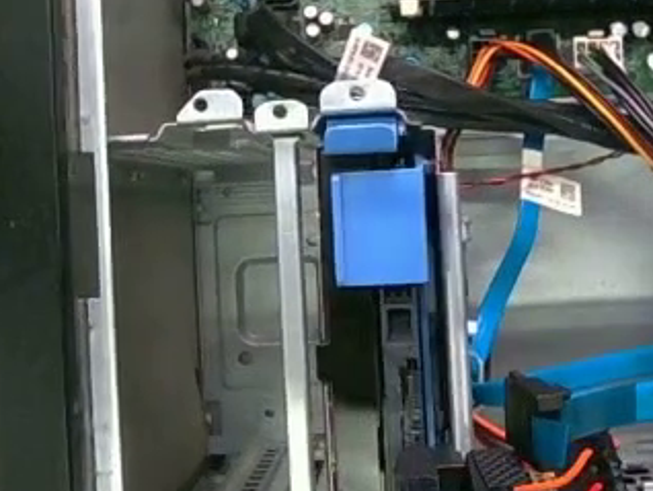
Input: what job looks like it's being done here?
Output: Someone appears to be working inside an open desktop computer, possibly servicing its drive bay.
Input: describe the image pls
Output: It shows the inside of an open computer case with a metal bay, a blue plastic part, a green circuit board and black, blue and orange cables.
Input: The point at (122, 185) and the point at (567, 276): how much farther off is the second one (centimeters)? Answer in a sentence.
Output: The difference in camera distance, the point at (567, 276) minus the point at (122, 185), is 8.5 cm.
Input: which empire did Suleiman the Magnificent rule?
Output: He ruled the Ottoman Empire.
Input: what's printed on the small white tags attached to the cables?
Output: Square barcodes and small text
